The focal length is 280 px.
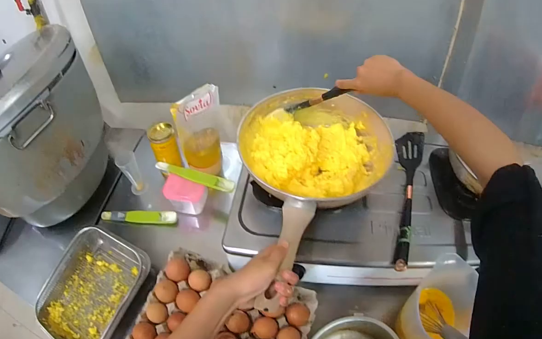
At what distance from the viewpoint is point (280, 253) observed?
1.176ft

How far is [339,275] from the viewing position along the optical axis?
505 millimetres

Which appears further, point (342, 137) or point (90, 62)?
point (90, 62)

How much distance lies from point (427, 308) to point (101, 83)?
1.209 metres

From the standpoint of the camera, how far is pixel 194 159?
0.720 meters

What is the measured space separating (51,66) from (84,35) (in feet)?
1.542

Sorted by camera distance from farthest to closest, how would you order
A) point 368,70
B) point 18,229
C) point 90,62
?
point 90,62 > point 18,229 > point 368,70

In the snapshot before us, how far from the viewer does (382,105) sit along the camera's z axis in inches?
36.47

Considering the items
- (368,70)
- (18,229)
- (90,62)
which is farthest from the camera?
(90,62)

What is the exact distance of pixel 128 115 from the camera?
103.2 centimetres

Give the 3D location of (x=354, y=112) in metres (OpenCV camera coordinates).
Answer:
(0.198, -0.132, 0.639)

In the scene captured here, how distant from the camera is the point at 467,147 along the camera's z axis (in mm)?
265

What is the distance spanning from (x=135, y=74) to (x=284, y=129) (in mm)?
609

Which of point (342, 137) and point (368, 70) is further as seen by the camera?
point (342, 137)

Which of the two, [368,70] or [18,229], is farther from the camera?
[18,229]

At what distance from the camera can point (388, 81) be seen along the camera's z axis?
15.62 inches

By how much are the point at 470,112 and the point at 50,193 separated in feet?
2.565

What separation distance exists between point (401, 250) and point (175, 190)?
19.87 inches

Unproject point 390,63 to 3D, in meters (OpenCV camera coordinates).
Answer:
(0.191, -0.166, 0.397)

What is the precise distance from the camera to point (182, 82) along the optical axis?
0.886 meters

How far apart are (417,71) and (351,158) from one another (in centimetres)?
40.8

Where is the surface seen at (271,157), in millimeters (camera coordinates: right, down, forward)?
(2, -24, 558)

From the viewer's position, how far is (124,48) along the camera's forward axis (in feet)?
2.595
